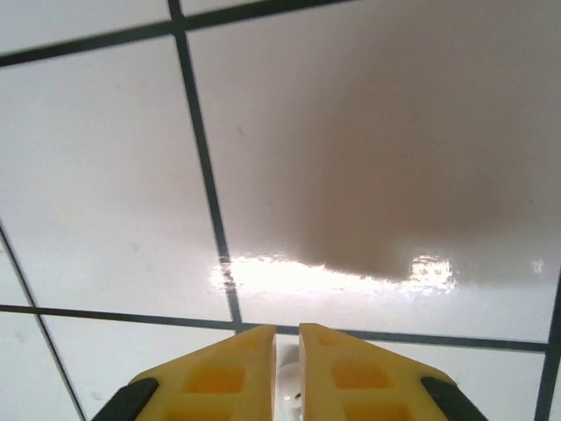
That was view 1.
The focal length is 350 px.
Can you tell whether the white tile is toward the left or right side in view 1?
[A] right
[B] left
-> [A]
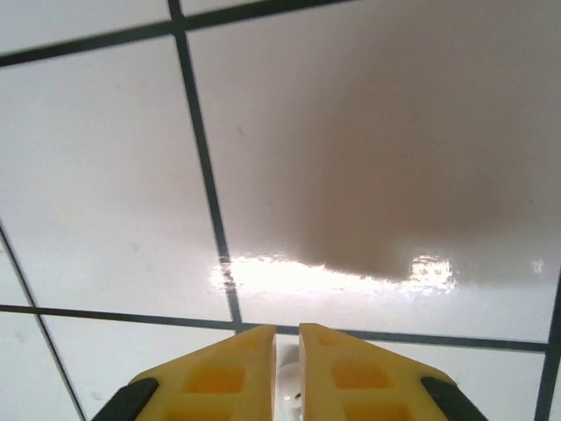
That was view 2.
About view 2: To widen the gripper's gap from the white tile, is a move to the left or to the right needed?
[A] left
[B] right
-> [A]
